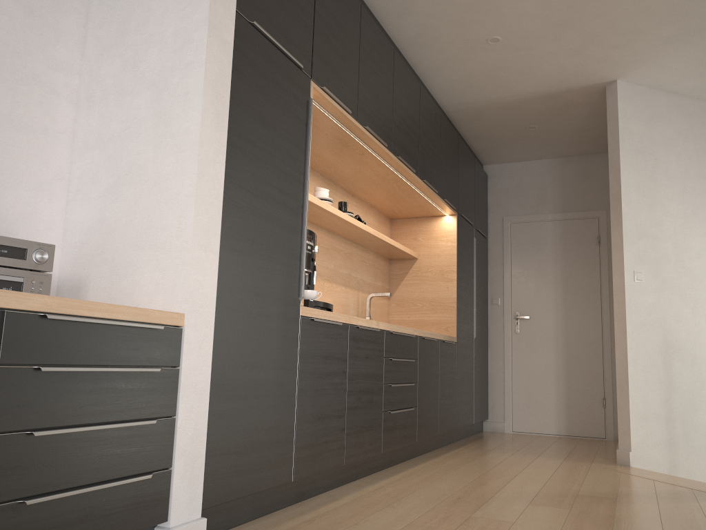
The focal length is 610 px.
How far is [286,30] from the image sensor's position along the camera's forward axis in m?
2.63

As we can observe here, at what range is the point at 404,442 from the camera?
3784mm

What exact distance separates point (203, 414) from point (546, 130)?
4.37 metres

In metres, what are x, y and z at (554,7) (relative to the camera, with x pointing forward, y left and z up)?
(3.57, -1.18, 1.50)

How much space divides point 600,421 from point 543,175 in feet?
7.93

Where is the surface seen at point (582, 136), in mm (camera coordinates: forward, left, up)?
(5520, -2070, 1161)

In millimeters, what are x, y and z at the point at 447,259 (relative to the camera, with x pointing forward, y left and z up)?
(5130, -790, 49)

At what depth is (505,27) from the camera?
3799 mm

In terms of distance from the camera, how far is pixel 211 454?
206 centimetres

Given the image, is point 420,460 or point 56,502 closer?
point 56,502

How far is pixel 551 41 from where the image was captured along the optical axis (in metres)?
3.95

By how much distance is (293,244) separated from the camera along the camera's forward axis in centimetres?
262

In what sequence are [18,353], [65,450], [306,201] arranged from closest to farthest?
1. [18,353]
2. [65,450]
3. [306,201]

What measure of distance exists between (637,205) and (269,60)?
302 centimetres

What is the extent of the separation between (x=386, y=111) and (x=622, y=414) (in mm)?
2550

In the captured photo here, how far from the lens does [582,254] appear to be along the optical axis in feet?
19.2

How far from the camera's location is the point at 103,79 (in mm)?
2303

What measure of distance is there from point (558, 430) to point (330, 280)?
2901mm

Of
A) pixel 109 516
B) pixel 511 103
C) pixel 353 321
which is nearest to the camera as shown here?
pixel 109 516

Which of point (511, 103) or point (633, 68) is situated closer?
point (633, 68)

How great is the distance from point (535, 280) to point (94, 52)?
469 cm

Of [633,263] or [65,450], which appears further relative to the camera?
[633,263]

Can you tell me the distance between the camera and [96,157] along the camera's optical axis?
2252mm
